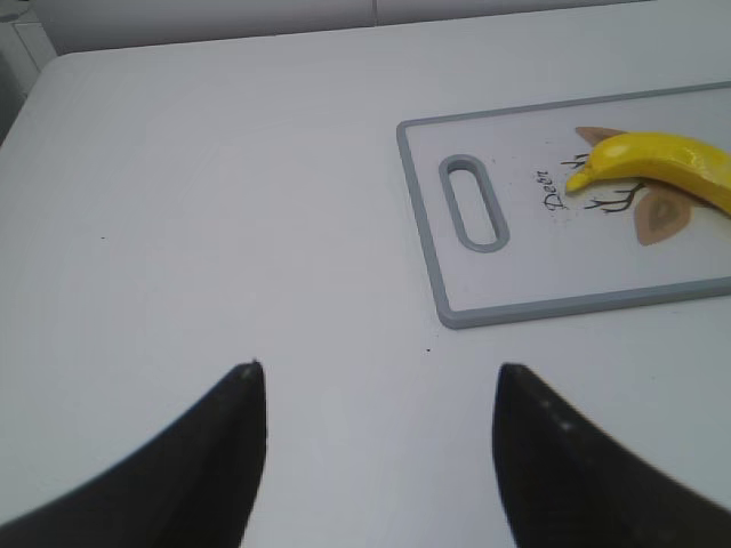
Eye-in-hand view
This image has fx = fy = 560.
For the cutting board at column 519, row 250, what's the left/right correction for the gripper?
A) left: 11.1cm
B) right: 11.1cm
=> B
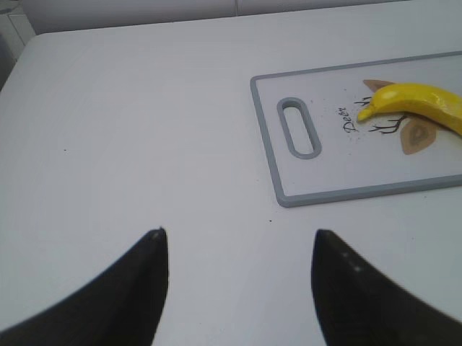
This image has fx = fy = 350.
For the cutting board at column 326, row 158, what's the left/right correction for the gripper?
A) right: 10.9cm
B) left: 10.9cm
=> A
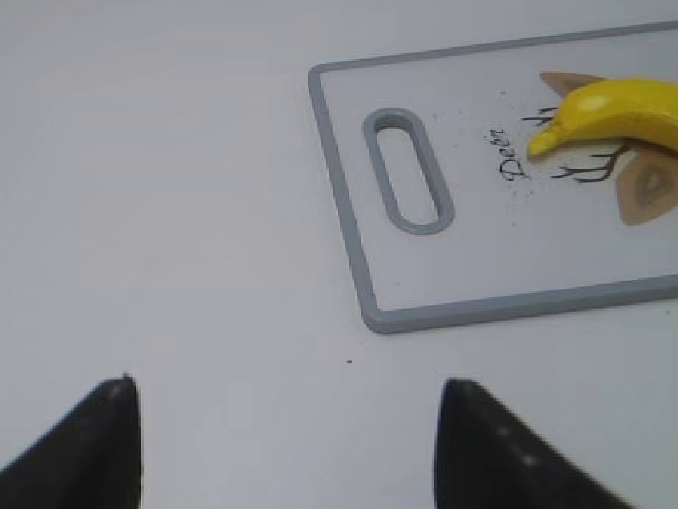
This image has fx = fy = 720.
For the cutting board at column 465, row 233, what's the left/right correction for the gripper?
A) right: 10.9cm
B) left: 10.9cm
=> A
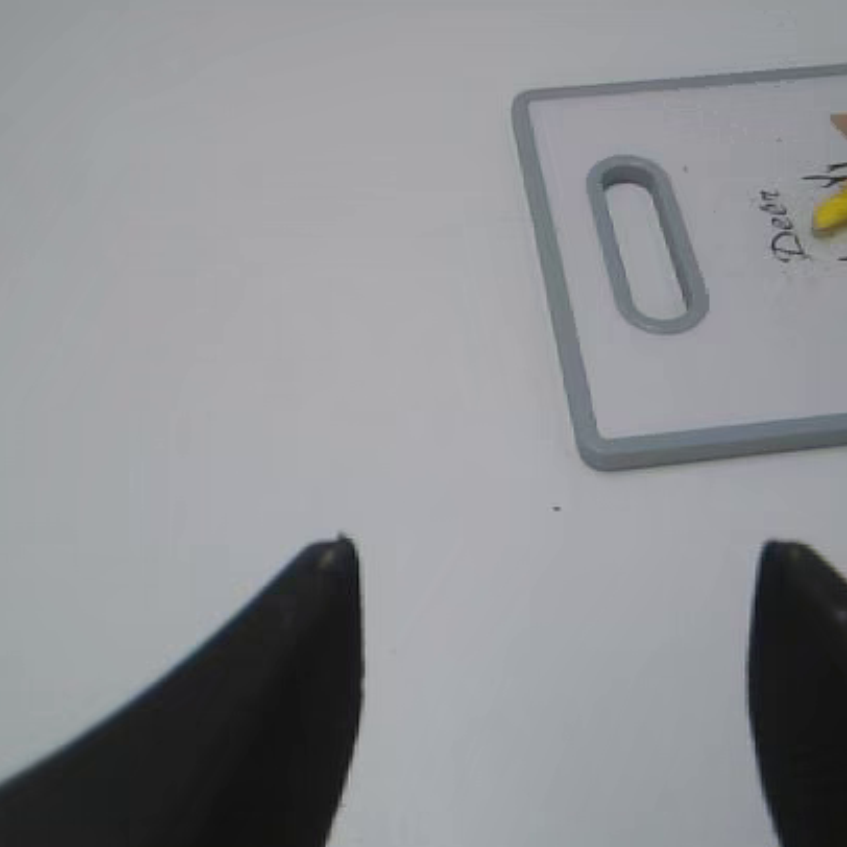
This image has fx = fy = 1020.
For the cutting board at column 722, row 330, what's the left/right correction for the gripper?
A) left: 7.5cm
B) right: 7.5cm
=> B
